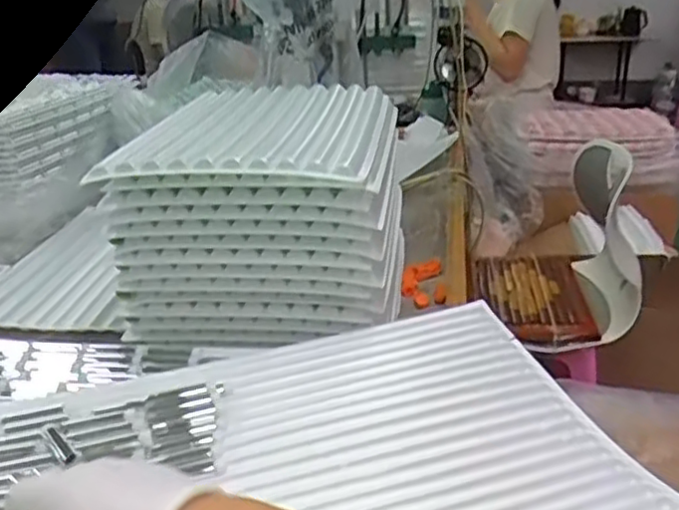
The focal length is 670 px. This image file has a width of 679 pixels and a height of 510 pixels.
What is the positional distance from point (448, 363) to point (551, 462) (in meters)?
0.15

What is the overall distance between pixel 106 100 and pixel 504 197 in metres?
1.17

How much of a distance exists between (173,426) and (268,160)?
0.925 feet

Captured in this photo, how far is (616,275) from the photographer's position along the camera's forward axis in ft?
4.19

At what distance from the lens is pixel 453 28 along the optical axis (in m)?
1.66

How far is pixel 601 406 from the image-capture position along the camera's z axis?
3.428ft

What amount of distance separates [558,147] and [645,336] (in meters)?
0.63

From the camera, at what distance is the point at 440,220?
1.31 metres

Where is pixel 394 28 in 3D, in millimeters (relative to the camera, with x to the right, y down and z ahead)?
(158, -649, 1910)

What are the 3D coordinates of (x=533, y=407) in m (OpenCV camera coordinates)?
(0.164, 0.130, 0.566)

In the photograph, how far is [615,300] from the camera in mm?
1300

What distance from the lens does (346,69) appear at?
1.19 m

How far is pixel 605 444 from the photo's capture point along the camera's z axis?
20.13 inches

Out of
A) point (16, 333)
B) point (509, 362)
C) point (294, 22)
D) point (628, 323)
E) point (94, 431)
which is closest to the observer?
point (94, 431)

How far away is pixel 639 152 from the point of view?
6.725ft

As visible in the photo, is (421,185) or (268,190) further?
(421,185)

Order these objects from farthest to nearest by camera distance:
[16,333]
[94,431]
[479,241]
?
1. [479,241]
2. [16,333]
3. [94,431]

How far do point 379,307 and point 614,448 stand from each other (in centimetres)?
31.0

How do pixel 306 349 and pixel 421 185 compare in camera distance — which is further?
pixel 421 185

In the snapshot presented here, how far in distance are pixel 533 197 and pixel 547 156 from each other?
6.23 inches

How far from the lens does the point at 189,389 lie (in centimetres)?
60.8

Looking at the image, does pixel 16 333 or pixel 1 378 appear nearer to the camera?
pixel 1 378

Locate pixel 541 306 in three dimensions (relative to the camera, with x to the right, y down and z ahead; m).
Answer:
(0.419, 0.106, 1.385)
